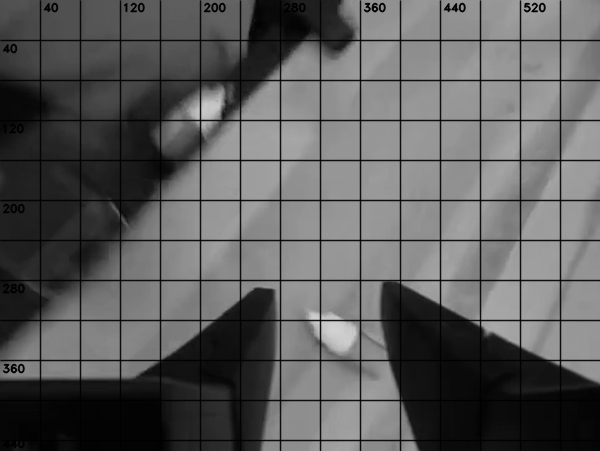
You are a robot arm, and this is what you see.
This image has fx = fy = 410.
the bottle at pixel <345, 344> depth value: 202 mm.
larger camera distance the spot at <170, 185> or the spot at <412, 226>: The spot at <412, 226>.
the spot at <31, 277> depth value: 140 mm.
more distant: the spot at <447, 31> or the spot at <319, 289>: The spot at <447, 31>.
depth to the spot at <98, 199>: 151 mm.
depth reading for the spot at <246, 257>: 211 mm.
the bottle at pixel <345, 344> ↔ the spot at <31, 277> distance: 139 mm.
